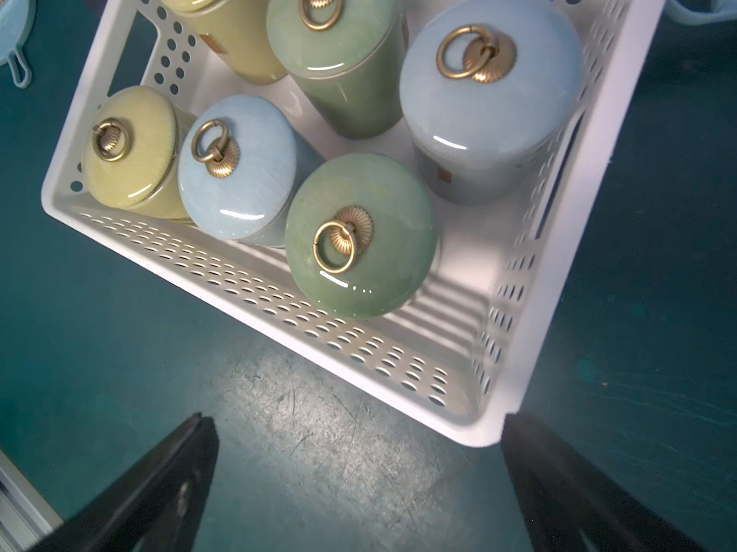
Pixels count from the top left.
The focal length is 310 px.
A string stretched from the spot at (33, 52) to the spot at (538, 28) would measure 57 cm.
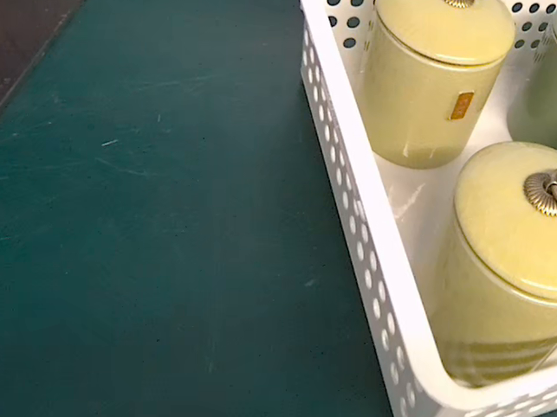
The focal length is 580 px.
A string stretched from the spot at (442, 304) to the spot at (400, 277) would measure 6 cm.
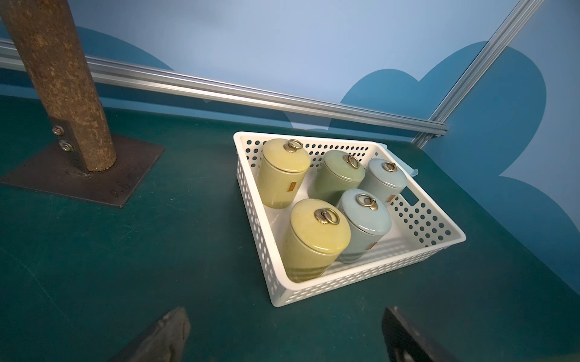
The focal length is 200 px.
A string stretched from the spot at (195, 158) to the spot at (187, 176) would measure 5 cm.
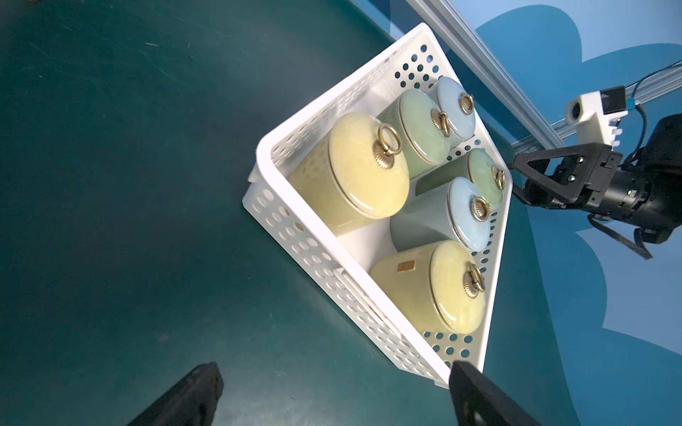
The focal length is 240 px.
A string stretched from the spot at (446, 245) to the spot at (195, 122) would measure 23 cm.
